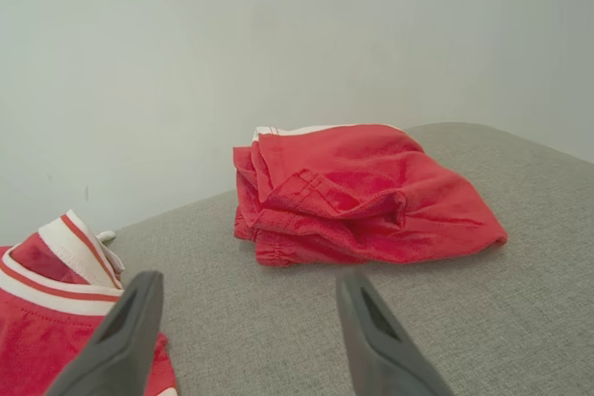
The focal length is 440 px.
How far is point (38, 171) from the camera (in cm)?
53.1
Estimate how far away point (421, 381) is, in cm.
7.8
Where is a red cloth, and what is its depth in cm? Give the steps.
Position in the image: (350, 200)
Edges: (238, 196), (475, 191)
Size in the image = sqrt((475 - 238)^2 + (196 - 191)^2) = 237 px
Physical size: about 15.0 cm
Distance = focal length * physical size / size in the image = 440 * 15.0 / 237 = 27.8 cm
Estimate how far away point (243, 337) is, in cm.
24.1
